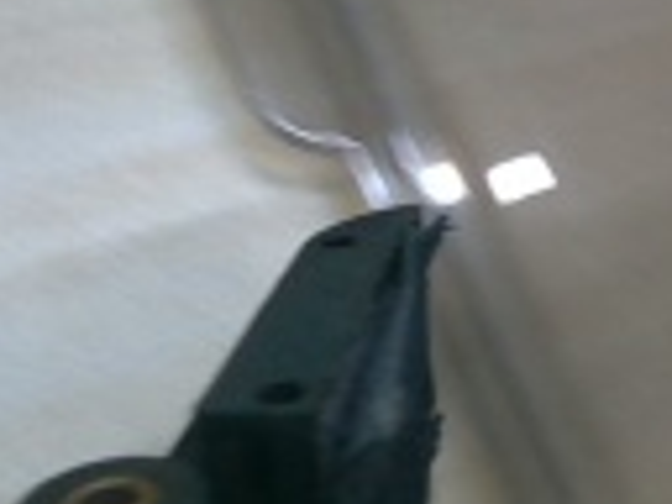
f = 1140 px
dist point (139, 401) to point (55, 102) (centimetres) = 4
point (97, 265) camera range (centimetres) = 13
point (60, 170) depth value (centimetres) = 14
